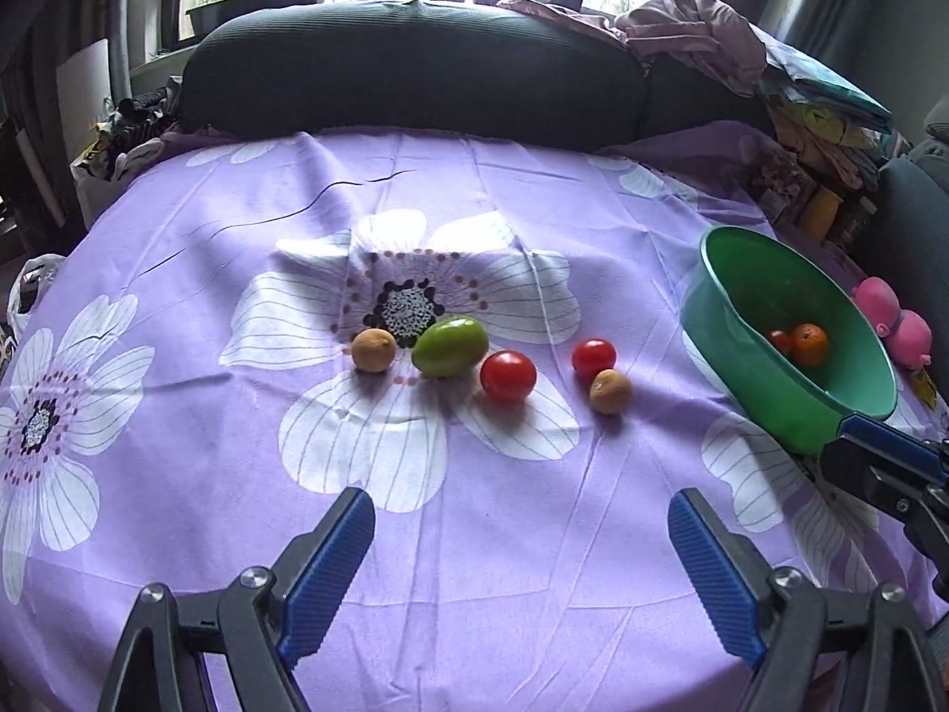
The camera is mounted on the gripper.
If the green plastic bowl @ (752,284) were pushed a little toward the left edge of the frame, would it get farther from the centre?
no
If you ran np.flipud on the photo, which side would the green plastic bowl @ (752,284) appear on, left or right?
right
